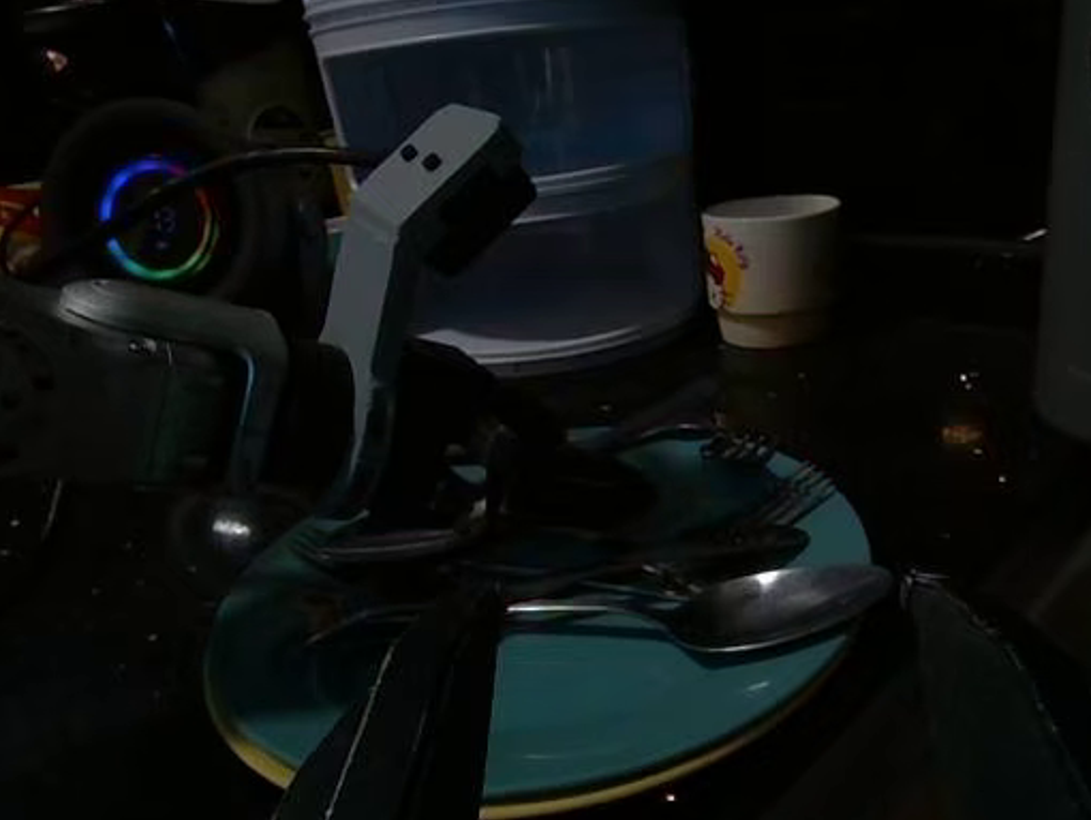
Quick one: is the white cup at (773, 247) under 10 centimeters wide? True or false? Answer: true
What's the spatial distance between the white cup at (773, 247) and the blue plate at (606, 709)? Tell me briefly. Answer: 35.1 centimeters or so.
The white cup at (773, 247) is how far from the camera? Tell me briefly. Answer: The depth is 51.1 centimeters.
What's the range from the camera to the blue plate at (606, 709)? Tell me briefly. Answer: Its depth is about 23.8 centimeters.
